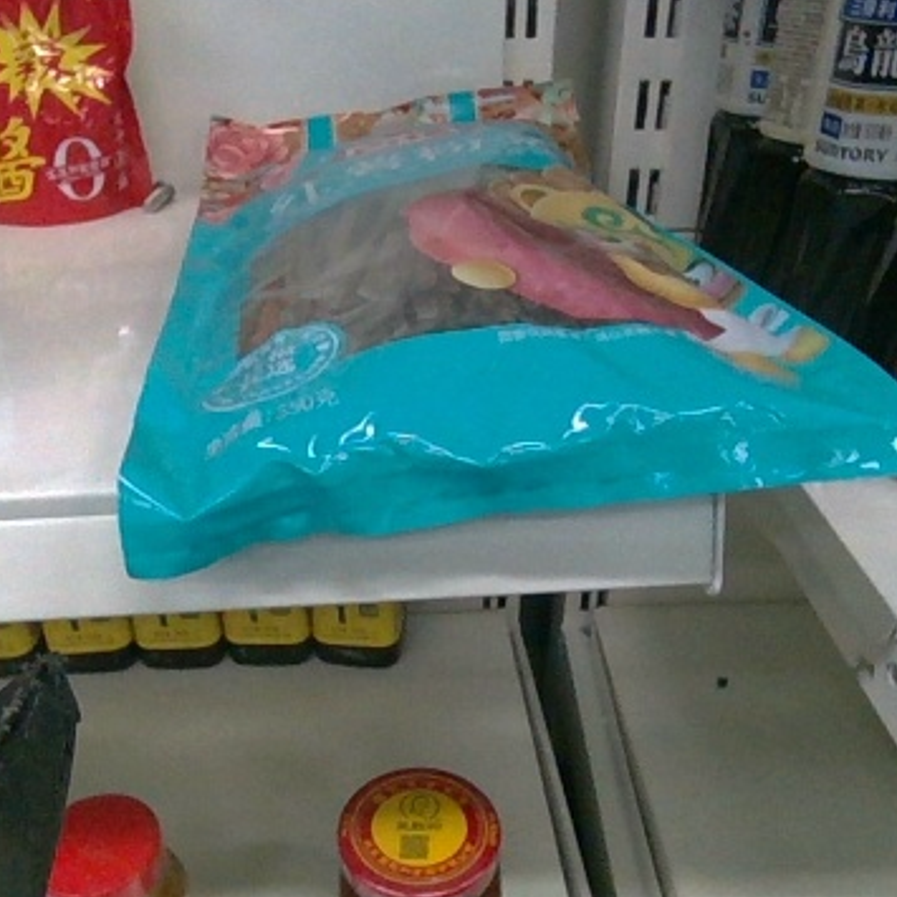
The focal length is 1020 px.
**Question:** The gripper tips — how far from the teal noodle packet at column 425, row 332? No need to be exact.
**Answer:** 19 centimetres

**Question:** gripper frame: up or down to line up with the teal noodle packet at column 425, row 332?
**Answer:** down

